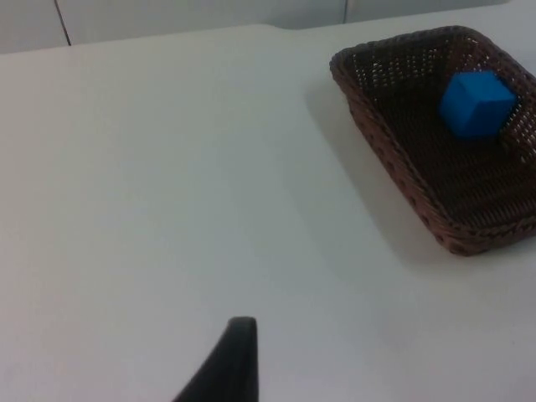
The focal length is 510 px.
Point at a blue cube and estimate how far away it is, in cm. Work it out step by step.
Pixel: (477, 102)
Edge pixels: (457, 136), (494, 73)
Span in pixels = sqrt((494 - 457)^2 + (136 - 73)^2) = 73 px
True span ≈ 7.8 cm
Distance from the camera = focal length * true span / span in pixels = 510 * 7.8 / 73 = 54.5 cm
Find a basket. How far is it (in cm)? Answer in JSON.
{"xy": [377, 126], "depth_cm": 50.4}
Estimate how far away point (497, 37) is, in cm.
73.1
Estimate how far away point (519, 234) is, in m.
0.43
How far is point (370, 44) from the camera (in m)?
0.59
